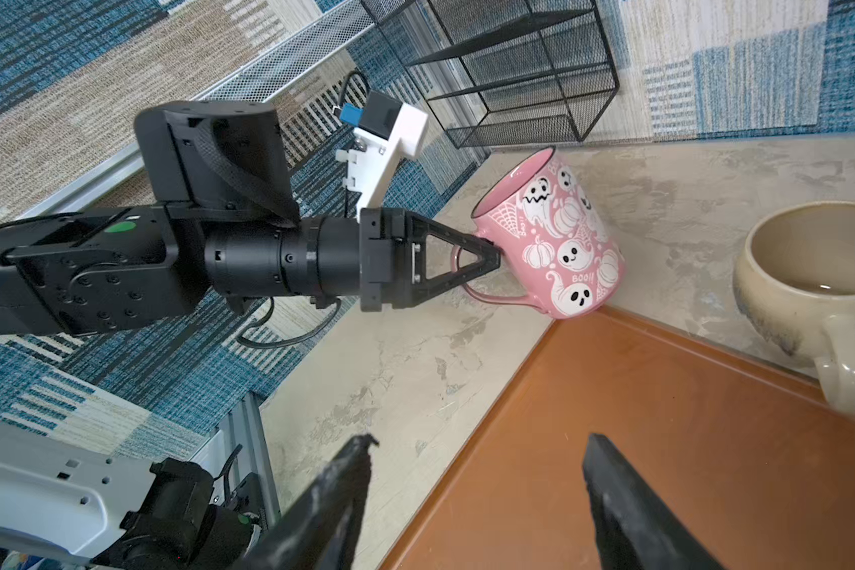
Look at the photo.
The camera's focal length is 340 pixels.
Operator: If x increases rightward in the image, is the image x of the cream mug seen at (821, 310) minus the image x of the pink ghost-print mug seen at (535, 214) negative or positive?
Robot: Positive.
Operator: After turning the image a quarter turn clockwise, would the pink ghost-print mug seen at (535, 214) sit above or below the cream mug seen at (821, 310)?
Robot: Above.
Operator: Suppose the picture is rotated 270 degrees counterclockwise. Is the orange tray seen at (793, 485) then in the bottom or top half?
Robot: Bottom.
